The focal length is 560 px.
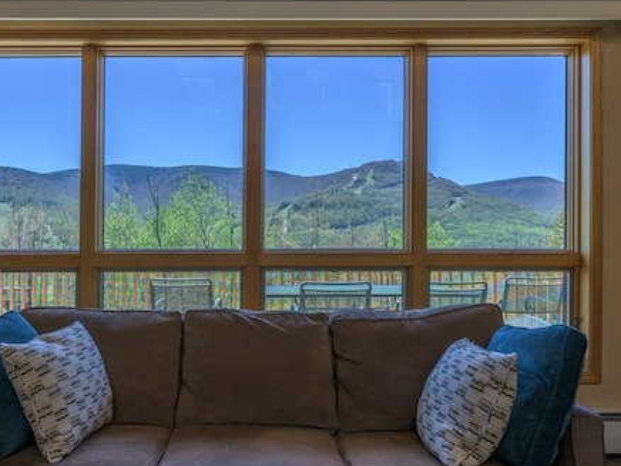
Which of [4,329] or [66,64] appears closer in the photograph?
[4,329]

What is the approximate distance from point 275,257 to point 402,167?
33.5 inches

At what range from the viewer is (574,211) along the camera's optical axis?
10.5 ft

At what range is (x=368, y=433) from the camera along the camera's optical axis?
216cm

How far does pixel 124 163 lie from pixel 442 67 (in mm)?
1815

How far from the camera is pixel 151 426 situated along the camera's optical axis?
212 centimetres

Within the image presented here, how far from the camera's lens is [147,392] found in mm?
2176

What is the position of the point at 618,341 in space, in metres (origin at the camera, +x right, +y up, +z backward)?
(1.59, -0.56, -3.11)

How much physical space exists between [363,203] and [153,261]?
3.90 ft

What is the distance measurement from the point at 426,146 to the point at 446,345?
1238 mm

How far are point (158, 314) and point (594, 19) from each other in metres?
2.53

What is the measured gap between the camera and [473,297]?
317cm

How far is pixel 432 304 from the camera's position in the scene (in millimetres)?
3144

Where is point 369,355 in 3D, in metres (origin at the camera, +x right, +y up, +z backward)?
(0.23, -0.48, -2.26)

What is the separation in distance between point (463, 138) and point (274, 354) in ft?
5.45

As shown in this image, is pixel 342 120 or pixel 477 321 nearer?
pixel 477 321

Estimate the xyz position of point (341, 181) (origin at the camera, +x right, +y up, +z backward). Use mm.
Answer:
(164, 283, -3115)

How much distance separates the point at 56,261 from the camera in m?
2.93

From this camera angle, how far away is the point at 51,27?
9.20 feet

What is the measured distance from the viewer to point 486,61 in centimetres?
315

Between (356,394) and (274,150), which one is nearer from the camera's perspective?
(356,394)
